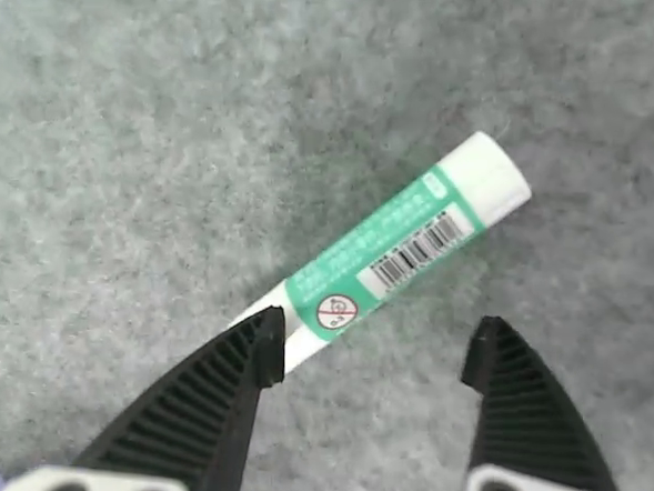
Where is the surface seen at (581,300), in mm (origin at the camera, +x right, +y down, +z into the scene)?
(65, 14, 129)

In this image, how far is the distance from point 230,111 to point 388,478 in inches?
4.37

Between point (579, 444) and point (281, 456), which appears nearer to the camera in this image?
point (579, 444)

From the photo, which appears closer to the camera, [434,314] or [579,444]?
[579,444]

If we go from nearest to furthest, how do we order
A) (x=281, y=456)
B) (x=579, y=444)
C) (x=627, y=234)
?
(x=579, y=444) < (x=627, y=234) < (x=281, y=456)

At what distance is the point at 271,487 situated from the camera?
14.8 cm

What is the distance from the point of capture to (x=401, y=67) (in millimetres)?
125

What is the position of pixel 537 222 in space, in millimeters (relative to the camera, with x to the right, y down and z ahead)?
(54, -6, 127)

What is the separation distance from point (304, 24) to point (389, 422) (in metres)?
0.109

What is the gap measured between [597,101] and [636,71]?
1.1 centimetres

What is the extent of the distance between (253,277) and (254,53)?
5.9 cm

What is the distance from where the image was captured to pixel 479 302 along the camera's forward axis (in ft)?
0.435

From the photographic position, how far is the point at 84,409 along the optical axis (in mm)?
151

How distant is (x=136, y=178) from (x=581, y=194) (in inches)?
4.59

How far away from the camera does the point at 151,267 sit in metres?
0.141

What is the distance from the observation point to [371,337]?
13.7cm

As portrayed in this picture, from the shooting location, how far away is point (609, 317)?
12.9 cm

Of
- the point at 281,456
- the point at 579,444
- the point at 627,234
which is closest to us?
the point at 579,444

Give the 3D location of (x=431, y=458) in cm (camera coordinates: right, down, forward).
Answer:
(2.9, 6.0, 14.1)

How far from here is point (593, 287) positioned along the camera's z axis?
0.128 m

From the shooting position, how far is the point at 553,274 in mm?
129

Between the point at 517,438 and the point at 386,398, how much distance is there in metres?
0.055

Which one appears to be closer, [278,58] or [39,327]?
[278,58]
